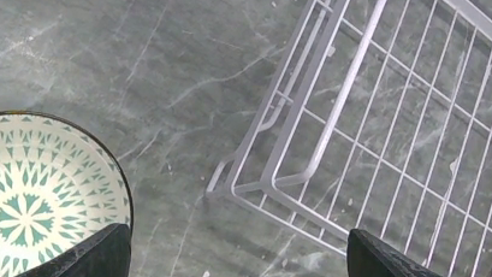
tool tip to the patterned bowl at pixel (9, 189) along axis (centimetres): 9.5
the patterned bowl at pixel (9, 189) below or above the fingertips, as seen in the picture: above
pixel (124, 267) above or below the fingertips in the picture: below
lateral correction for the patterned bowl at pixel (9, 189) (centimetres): 14.6 to the left
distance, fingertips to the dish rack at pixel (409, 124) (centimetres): 34.4
